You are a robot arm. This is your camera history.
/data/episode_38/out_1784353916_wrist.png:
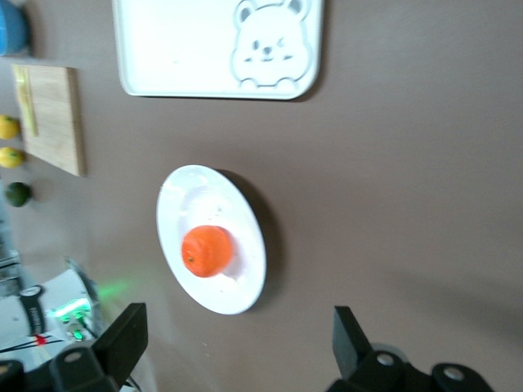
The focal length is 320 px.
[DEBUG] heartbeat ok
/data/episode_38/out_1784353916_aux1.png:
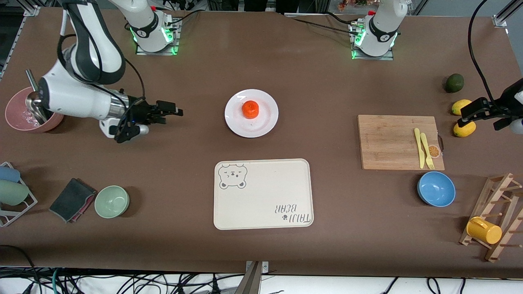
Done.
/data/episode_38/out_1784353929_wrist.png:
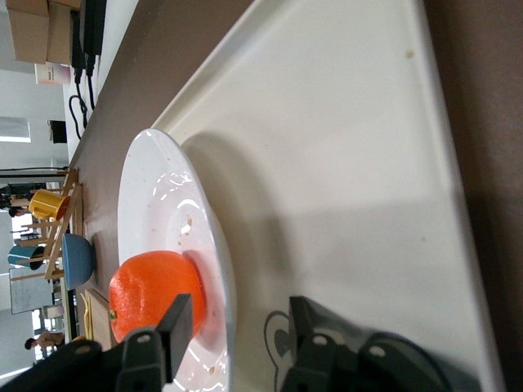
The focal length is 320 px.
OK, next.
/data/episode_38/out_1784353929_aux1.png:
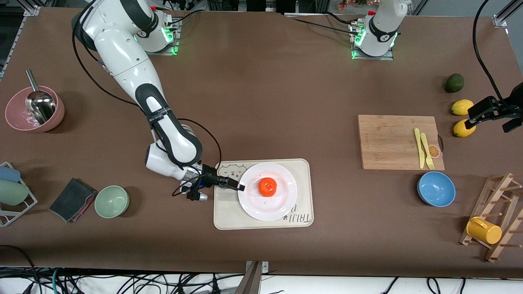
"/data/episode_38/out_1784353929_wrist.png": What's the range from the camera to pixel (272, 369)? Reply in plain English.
It's roughly 17.9 cm from the lens.
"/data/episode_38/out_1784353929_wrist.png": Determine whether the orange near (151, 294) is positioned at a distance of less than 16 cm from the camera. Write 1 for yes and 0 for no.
0
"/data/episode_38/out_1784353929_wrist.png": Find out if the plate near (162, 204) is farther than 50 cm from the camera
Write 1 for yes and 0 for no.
0
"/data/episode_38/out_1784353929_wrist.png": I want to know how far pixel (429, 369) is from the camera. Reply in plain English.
I'd say 10.3 cm.
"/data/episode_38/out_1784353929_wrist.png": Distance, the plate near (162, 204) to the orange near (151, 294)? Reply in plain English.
That's roughly 9.5 cm.
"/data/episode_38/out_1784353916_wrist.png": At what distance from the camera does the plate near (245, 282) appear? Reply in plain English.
That's 44.7 cm.
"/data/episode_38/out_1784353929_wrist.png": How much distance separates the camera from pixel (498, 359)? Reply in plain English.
Estimated at 9.3 cm.
